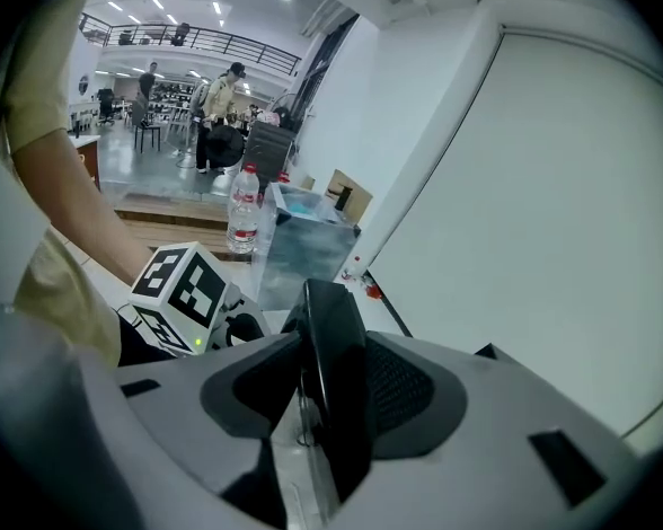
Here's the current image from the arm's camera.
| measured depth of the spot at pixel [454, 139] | 27.8 inches |
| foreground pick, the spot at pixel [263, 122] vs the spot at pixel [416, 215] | the spot at pixel [416, 215] |
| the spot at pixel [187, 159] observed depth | 79.3 inches |
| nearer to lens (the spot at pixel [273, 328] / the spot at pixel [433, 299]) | the spot at pixel [433, 299] |
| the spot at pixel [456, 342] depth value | 29.3 inches |
